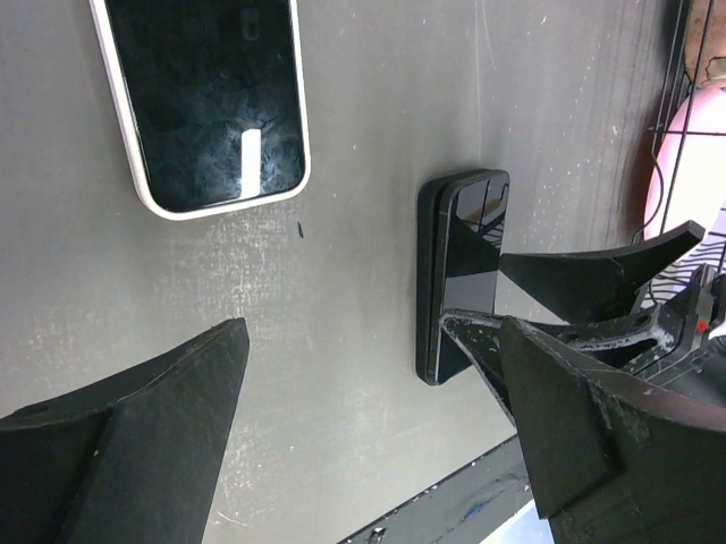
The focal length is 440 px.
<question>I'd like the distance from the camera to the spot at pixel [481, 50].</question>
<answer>27.6 cm</answer>
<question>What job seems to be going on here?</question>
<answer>Handling or picking up phones</answer>
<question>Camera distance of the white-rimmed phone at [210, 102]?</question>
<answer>17.3 cm</answer>
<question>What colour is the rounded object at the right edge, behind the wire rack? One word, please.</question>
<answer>Pink</answer>
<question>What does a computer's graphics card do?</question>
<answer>It produces the images that are shown on the screen.</answer>
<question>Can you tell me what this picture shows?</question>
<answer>Dark gripper fingers reach over a scuffed grey surface where a white-rimmed phone lies near a black phone-like object, which another black gripper is touching.</answer>
